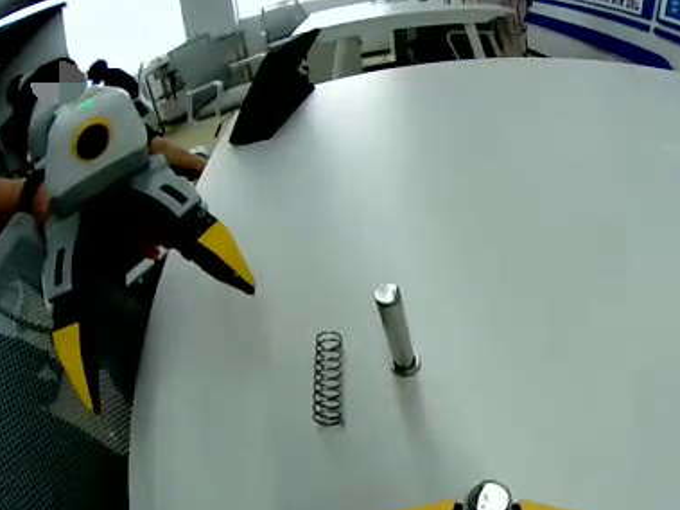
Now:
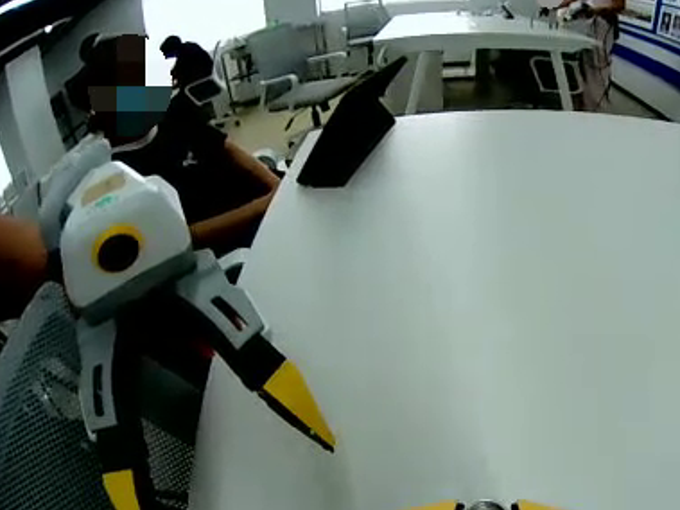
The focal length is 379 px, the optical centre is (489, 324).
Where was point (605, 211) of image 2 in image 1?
[504, 118]
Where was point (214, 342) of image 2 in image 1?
[161, 225]
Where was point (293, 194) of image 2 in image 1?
[226, 154]
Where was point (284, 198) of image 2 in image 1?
[218, 158]
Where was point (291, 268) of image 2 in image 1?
[227, 200]
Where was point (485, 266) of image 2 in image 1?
[394, 165]
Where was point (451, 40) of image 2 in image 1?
[367, 25]
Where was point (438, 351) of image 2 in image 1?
[354, 224]
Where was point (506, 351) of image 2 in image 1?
[414, 215]
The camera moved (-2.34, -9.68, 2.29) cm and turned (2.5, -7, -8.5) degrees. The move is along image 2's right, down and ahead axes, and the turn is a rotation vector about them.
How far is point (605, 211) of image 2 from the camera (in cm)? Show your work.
Match in image 1: (504, 118)
Lens distortion: too large to triangulate
Depth by eye ≈ 39.1 cm
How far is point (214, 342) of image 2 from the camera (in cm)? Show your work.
Match in image 1: (161, 225)
Lens distortion: too large to triangulate
Depth by eye ≈ 16.6 cm
